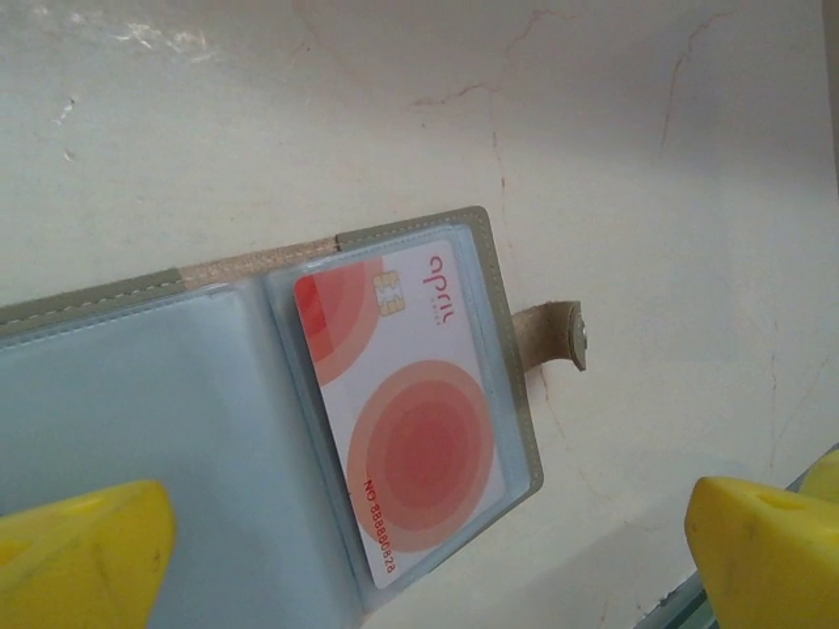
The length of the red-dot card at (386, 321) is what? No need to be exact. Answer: 9 centimetres
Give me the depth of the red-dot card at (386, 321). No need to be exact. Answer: 14 centimetres
